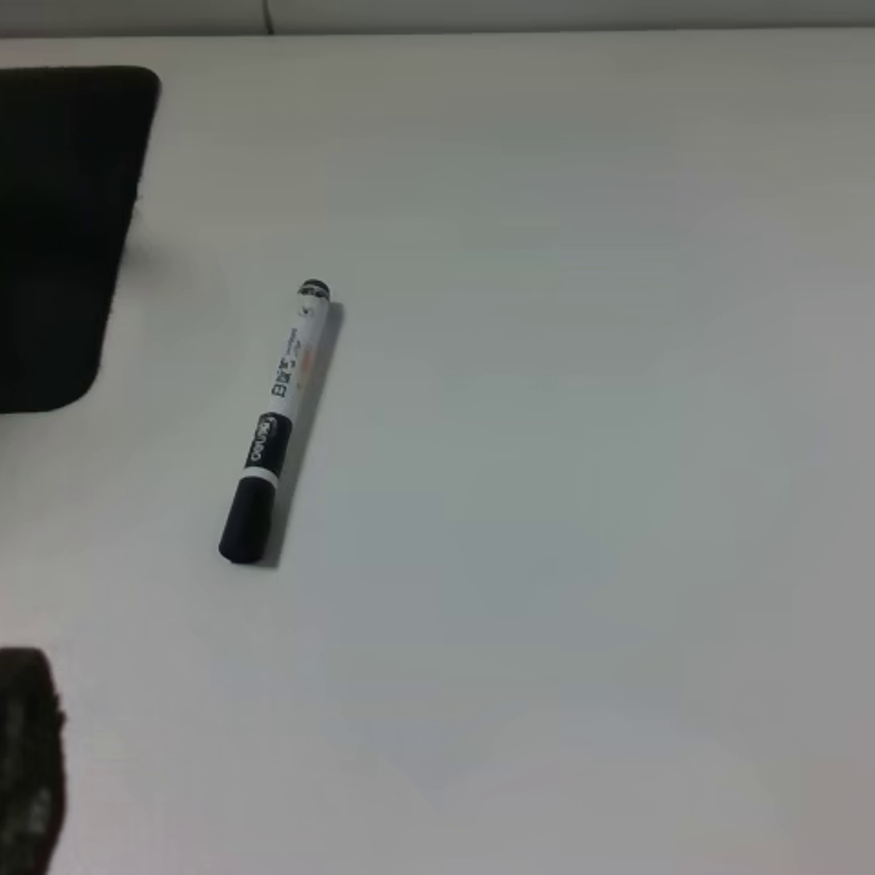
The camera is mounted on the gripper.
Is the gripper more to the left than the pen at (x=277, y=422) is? No.
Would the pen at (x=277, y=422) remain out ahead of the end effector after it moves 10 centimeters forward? Yes.
